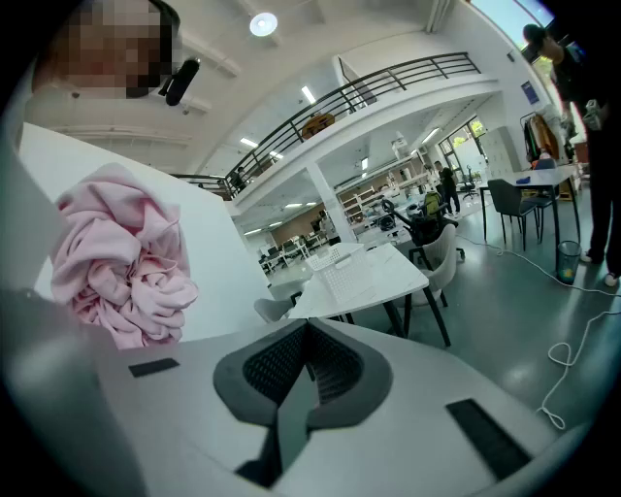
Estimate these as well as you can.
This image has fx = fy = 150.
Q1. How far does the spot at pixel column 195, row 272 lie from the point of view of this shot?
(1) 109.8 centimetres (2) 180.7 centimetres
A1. (1)

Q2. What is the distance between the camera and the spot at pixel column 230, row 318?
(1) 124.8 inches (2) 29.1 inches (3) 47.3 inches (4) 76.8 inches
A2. (3)

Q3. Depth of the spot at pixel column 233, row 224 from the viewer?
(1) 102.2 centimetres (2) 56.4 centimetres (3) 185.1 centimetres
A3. (3)

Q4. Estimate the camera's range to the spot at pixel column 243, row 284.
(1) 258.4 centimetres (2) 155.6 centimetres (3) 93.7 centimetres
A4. (2)

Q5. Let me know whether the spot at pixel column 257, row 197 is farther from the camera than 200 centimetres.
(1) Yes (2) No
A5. (1)

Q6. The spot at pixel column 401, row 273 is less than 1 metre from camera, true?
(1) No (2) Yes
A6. (2)

